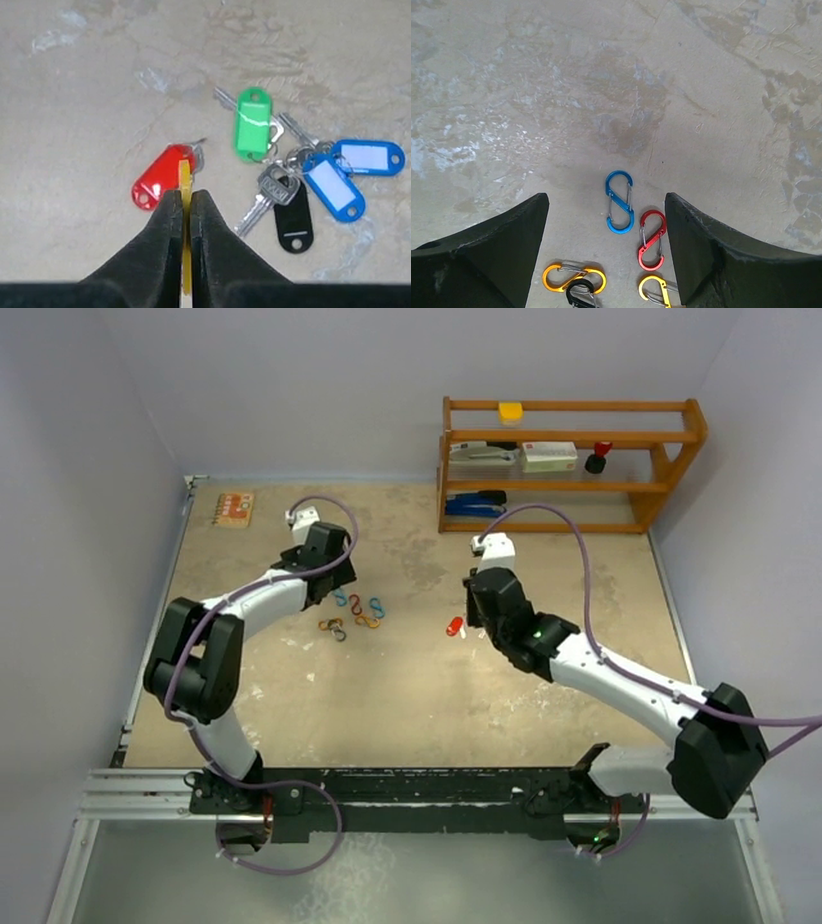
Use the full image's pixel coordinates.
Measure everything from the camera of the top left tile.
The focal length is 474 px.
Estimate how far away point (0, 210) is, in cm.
30.2
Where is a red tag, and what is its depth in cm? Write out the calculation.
Pixel: (162, 179)
Endpoints: (132, 201), (205, 140)
Span in pixels = sqrt((205 - 132)**2 + (201 - 140)**2) = 95 px
Real span ~ 6.1 cm
Distance from the camera = focal length * real span / span in pixels = 474 * 6.1 / 95 = 30.4 cm
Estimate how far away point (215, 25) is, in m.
0.319
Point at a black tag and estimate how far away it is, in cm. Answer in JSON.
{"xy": [292, 224], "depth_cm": 29.4}
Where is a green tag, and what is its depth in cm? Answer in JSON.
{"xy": [250, 123], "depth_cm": 30.3}
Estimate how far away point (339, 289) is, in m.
0.035
